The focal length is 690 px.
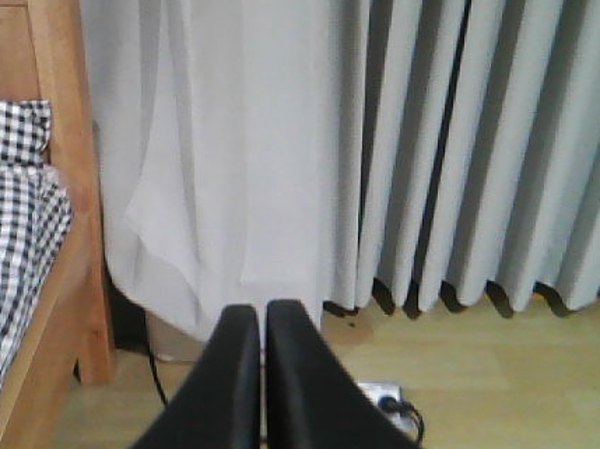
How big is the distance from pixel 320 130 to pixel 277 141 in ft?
0.254

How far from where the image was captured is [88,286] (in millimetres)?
1164

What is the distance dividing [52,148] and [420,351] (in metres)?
0.865

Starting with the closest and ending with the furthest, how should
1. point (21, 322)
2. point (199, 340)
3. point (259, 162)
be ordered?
point (21, 322) → point (259, 162) → point (199, 340)

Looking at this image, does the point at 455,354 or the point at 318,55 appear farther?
the point at 455,354

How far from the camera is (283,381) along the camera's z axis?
3.74 inches

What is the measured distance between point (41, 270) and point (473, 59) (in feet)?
2.695

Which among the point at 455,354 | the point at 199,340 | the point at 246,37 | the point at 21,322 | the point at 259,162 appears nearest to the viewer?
the point at 21,322

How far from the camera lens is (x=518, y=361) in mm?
1498

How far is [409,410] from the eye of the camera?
1335mm

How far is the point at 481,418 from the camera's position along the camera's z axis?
4.469 ft

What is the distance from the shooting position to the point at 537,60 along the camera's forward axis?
4.252 feet

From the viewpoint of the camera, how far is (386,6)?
1.219 m

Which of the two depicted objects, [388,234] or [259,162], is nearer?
[259,162]

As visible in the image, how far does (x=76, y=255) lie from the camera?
3.473ft

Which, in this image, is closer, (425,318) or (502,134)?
(502,134)

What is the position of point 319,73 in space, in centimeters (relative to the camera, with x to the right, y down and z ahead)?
(3.3, -25.3, 114.7)

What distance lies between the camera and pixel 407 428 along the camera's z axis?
131.6 cm

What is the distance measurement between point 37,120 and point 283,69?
0.403 m

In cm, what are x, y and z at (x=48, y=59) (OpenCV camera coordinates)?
(-37.5, -24.6, 100.1)

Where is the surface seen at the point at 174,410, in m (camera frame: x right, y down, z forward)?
(-0.015, 0.022, 0.085)

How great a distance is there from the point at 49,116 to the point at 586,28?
3.095 feet

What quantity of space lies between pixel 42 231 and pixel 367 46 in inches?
25.44
